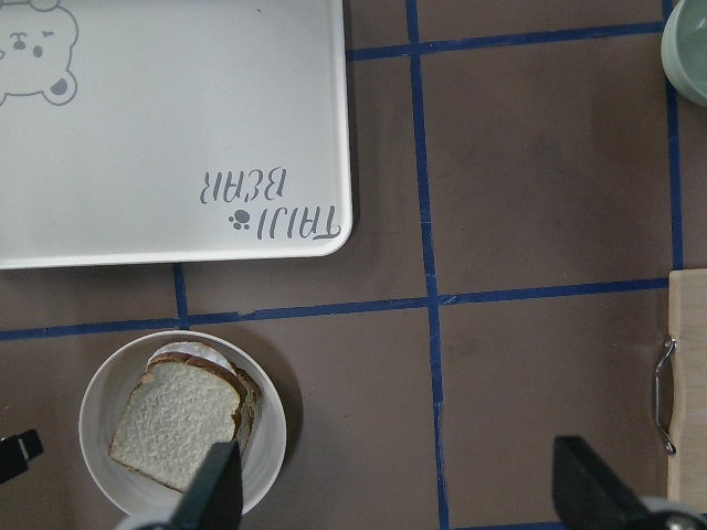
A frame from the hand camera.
Q: To spot the bread at pixel (x=190, y=403) near the beginning of an edge-to-edge sweep of the photo, should the sweep begin at the left or right edge?
A: left
Q: Does a rightward nudge carry the plate at pixel (x=128, y=490) away from the centre or toward the centre of the image?
A: toward the centre
